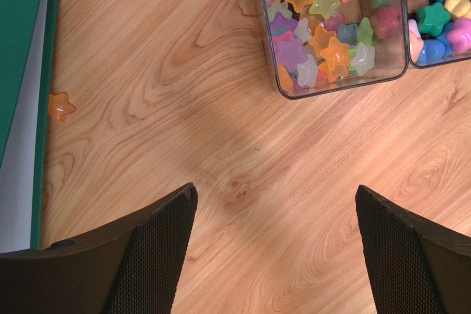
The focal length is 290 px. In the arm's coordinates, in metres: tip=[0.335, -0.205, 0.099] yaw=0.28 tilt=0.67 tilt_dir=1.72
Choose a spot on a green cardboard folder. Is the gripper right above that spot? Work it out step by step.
Green cardboard folder: at (13, 13)
Where the gripper would land: (265, 154)
Gap right in the picture ~ -0.146 m
Gap up in the picture ~ 0.093 m
Picture right, in the arm's axes = (cos(yaw), sin(yaw)) = (cos(0.28), sin(0.28)) = (0.961, 0.276)
Picture up, in the arm's axes = (-sin(yaw), cos(yaw)) = (-0.276, 0.961)
Move = gap right * picture right + gap up * picture up = -0.146 * (0.961, 0.276) + 0.093 * (-0.276, 0.961) = (-0.166, 0.049) m
New position = tip + move = (0.335, -0.205) + (-0.166, 0.049) = (0.169, -0.156) m
Length of the move = sqrt((-0.166)**2 + 0.049**2) = 0.173 m
Lined up (within 0.02 m)? 0.173 >= 0.02, so no
